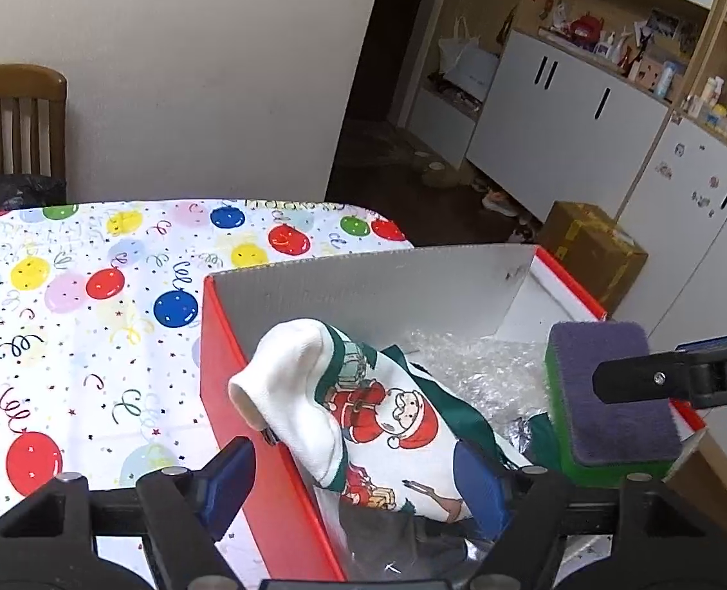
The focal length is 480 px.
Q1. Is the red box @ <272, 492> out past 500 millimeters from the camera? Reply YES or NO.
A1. NO

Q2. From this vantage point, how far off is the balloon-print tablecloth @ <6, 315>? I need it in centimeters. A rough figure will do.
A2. about 33 centimeters

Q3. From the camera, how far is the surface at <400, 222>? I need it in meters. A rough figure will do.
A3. about 2.22 meters

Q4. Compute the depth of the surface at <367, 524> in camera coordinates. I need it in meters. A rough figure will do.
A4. about 0.17 meters

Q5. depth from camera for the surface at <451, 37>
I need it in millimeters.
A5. about 2699 millimeters

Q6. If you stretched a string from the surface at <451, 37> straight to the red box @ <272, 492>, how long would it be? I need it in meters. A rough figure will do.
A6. about 3.09 meters

